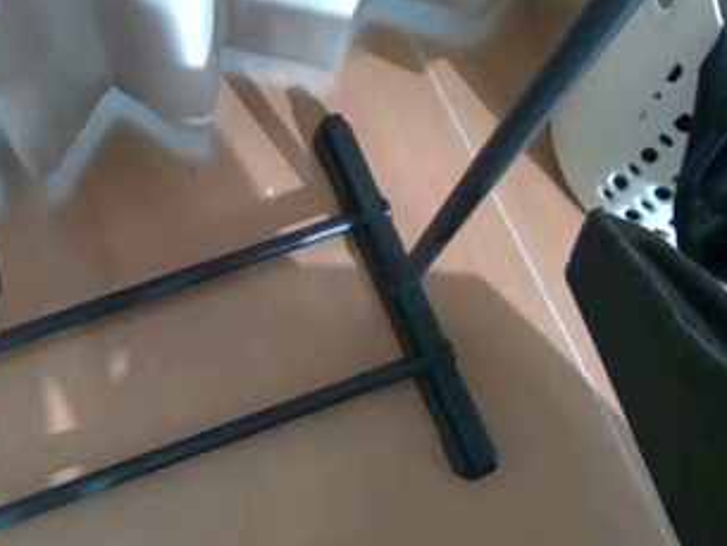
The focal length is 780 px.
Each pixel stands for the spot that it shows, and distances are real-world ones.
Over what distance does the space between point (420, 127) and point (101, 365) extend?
44.3cm

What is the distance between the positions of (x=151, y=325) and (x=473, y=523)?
0.371 m

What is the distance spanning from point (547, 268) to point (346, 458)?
298 mm

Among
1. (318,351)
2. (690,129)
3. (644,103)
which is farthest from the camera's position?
(318,351)

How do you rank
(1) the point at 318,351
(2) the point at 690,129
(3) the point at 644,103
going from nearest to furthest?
(2) the point at 690,129 < (3) the point at 644,103 < (1) the point at 318,351

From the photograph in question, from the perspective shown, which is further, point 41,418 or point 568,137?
point 568,137

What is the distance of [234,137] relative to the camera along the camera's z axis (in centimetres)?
86.9

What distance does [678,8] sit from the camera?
0.607 meters

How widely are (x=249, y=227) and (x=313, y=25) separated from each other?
0.221 meters

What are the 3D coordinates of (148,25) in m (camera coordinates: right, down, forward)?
(-0.193, -0.224, 0.679)

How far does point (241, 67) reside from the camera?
0.890 m

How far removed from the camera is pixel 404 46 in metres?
0.942

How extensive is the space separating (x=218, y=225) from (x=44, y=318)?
208 mm

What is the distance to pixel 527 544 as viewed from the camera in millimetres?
779

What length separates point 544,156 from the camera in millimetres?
916

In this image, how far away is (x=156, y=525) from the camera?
2.365 feet

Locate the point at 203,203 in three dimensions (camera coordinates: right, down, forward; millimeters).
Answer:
(-176, -76, 837)

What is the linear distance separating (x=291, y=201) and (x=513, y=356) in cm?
28.3

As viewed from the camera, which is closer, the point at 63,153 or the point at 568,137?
the point at 63,153

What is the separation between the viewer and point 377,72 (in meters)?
0.925

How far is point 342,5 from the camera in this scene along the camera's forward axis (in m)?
0.779

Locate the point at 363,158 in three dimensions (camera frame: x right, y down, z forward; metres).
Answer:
(-0.004, -0.124, 0.854)

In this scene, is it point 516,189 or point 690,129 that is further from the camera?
point 516,189
